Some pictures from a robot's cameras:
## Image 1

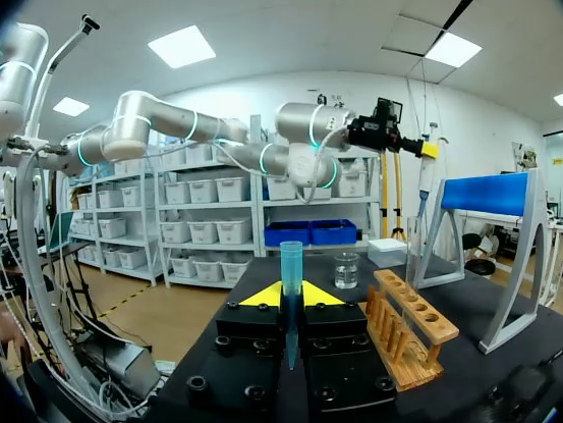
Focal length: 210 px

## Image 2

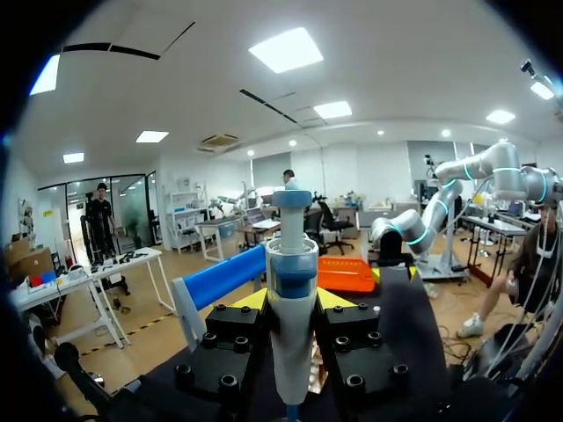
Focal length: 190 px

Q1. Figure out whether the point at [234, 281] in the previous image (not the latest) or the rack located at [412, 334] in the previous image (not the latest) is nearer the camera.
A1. The rack located at [412, 334] in the previous image (not the latest) is nearer the lens.

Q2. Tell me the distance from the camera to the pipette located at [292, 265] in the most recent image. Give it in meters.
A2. It's 0.08 meters away.

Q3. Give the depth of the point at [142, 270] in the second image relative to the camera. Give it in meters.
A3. 2.74 meters, roughly.

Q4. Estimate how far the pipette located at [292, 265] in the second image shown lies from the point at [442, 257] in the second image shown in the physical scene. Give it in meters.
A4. I get 2.88 meters.

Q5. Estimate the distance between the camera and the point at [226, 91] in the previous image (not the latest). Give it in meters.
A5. About 2.49 meters.

